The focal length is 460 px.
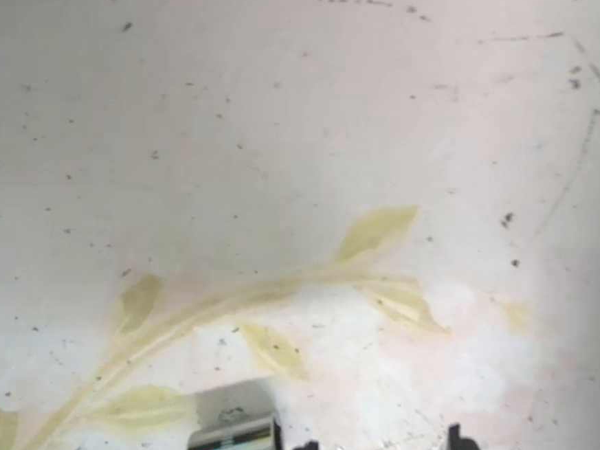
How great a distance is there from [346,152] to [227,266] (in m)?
0.049

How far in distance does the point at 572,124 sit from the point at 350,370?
0.104m

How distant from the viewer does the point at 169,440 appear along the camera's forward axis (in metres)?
0.157

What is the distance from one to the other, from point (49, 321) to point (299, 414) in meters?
0.080

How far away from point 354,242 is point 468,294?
0.134 ft

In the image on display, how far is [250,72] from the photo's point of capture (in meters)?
0.143

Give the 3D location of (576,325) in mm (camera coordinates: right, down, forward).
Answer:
(93, 32, 143)

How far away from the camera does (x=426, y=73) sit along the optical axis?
13.9 centimetres

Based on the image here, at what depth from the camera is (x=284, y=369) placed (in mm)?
152

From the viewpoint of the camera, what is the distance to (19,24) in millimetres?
147

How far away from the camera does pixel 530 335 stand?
145 millimetres

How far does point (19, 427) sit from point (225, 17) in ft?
0.432

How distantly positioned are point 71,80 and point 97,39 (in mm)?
14

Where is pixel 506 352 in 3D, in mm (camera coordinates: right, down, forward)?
(69, 40, 146)

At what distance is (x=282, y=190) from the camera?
0.146 m

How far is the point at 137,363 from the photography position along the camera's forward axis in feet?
0.508

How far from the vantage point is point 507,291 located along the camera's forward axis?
14.4 centimetres

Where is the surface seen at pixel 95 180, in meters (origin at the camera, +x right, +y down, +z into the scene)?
(-0.058, -0.013, 0.150)
